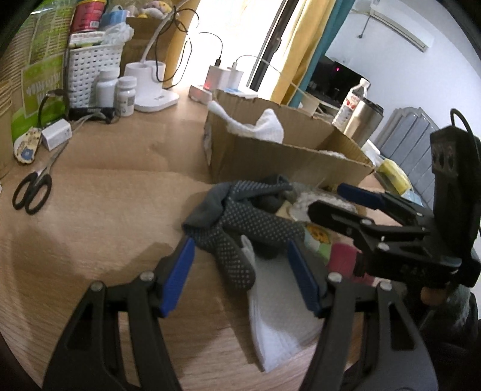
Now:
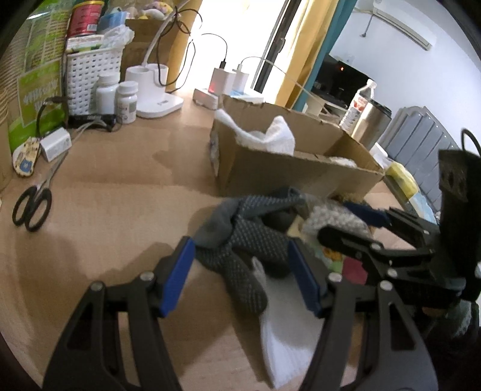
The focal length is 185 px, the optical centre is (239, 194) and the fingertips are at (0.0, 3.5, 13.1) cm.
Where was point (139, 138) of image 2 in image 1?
[136, 130]
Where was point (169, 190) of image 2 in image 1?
[164, 176]
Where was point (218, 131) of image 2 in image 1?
[211, 122]
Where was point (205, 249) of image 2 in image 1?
[197, 228]
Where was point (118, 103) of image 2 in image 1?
[117, 97]
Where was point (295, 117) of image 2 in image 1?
[285, 111]
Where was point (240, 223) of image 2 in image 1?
[230, 204]
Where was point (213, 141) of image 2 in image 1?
[206, 133]
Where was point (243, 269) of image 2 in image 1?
[233, 247]
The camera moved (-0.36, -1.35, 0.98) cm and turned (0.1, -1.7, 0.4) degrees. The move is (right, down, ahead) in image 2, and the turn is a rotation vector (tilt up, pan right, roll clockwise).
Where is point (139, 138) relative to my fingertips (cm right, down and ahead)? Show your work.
Match in image 1: (136, 130)
Lens distortion: too large to triangulate
Depth ≈ 21.2 cm
Right of the camera ≈ -13.3 cm
Down from the camera ≈ -7.5 cm
From the fingertips = (right, down, depth) - fingertips = (-13.3, -7.5, 21.2) - (0.0, 3.5, 13.1) = (-13.3, -11.0, 8.1) cm
Between the fingers? no
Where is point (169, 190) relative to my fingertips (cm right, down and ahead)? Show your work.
Match in image 1: (164, 176)
Lens distortion: too large to triangulate
Depth ≈ 17.3 cm
Right of the camera ≈ -6.9 cm
Down from the camera ≈ -0.4 cm
From the fingertips = (right, down, depth) - fingertips = (-6.9, -0.4, 17.3) - (0.0, 3.5, 13.1) = (-6.9, -3.9, 4.2) cm
Between the fingers? no
